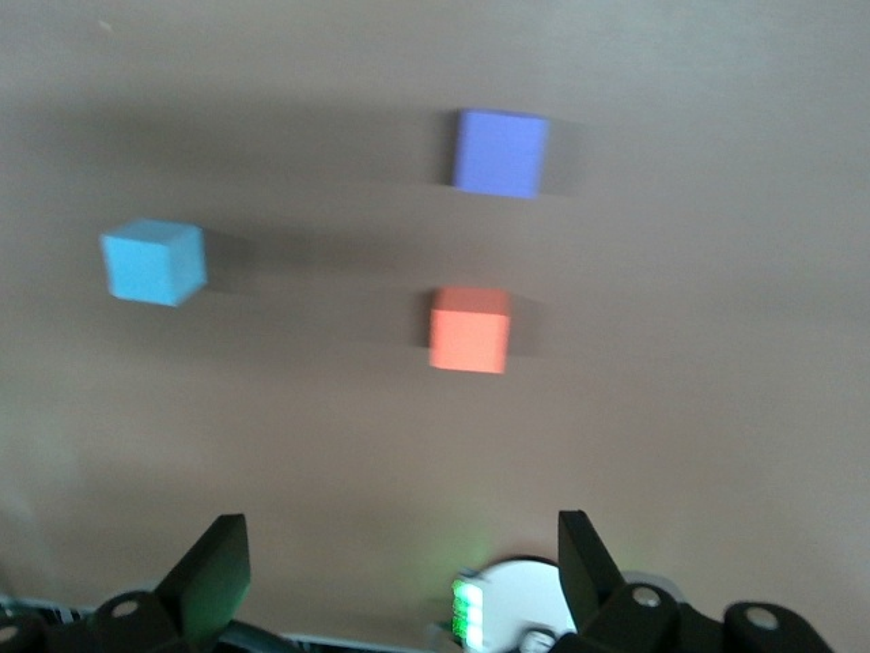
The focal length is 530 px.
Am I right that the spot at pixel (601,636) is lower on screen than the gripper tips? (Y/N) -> Y.
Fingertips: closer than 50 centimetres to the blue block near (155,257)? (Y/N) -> Y
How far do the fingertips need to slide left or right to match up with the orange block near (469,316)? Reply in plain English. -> Close to 4.1 centimetres to the right.
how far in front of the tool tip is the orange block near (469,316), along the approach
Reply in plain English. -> 30.9 centimetres from the fingertips.
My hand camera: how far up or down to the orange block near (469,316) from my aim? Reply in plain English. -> Shift 3.5 centimetres up to line up.
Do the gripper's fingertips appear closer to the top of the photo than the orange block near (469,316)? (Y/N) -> N.
